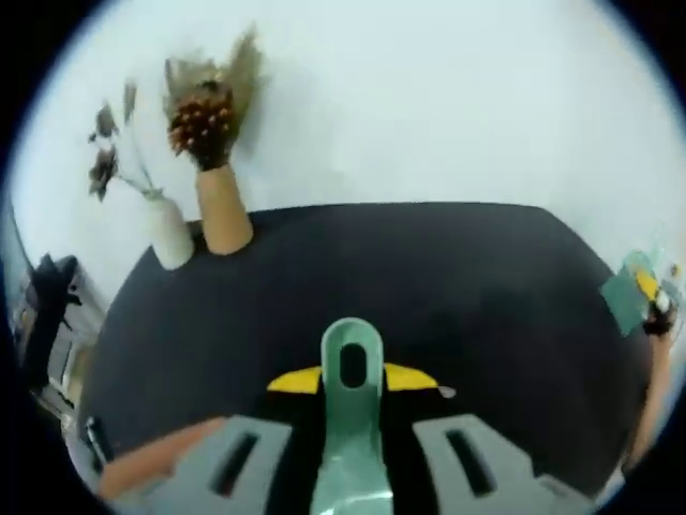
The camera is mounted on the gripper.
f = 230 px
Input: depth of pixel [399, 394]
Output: 7.9 centimeters
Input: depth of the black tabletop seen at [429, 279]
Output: 30.0 centimeters
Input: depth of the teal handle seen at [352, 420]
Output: 9.2 centimeters
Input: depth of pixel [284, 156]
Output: 39.5 centimeters
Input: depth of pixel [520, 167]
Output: 47.0 centimeters
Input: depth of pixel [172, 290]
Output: 26.7 centimeters
